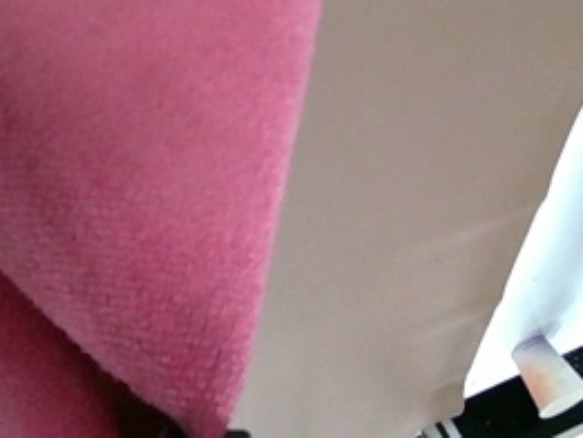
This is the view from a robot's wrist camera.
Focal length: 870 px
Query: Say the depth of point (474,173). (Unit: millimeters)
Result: approximately 715 mm
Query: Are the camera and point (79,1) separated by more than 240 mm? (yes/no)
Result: no
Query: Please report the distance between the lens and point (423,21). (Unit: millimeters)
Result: approximately 532 mm
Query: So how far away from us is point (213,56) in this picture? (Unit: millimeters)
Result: approximately 170 mm
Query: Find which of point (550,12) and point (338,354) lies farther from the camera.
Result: point (338,354)
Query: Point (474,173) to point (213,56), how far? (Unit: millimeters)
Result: approximately 569 mm
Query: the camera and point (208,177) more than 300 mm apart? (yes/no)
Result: no
